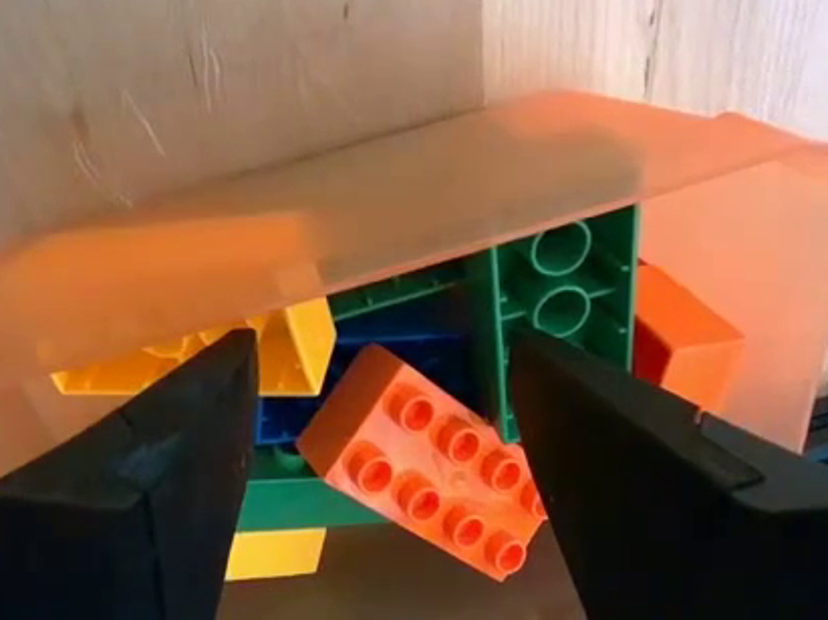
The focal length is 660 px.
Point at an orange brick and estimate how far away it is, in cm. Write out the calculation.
Pixel: (428, 455)
Opposite edges: (396, 523), (471, 411)
Size in pixels = √((471 - 396)² + (523 - 411)²) = 135 px
Real size ≈ 3.1 cm
Depth = focal length × real size / size in pixels = 660 × 3.1 / 135 = 15.2 cm
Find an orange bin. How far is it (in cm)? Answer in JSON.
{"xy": [347, 228], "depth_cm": 11.5}
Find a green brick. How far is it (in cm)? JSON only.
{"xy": [553, 308], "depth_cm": 14.4}
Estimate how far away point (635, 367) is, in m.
0.150
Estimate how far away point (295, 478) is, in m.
0.163
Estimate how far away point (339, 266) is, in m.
0.102
